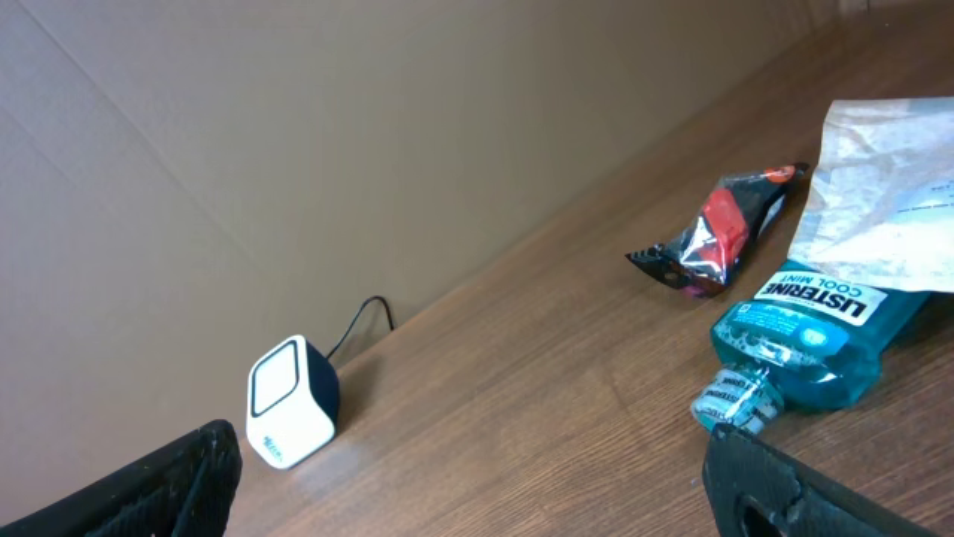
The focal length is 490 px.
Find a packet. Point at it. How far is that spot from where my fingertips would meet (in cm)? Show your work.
Where the fingertips would meet: at (471, 444), depth: about 9.5 cm
Packet: at (690, 263), depth: about 36.7 cm
Forward = object depth - fingertip depth = 36.7 - 9.5 = 27.2 cm
Right of the fingertips: about 16.7 cm
Down from the fingertips: about -3.8 cm
Straight-line distance = sqrt(forward^2 + right^2 + down^2) = sqrt(27.2^2 + 16.7^2 + (-3.8)^2) = 32.1 cm
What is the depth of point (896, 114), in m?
0.336
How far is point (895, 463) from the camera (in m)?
0.209
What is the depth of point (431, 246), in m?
0.635
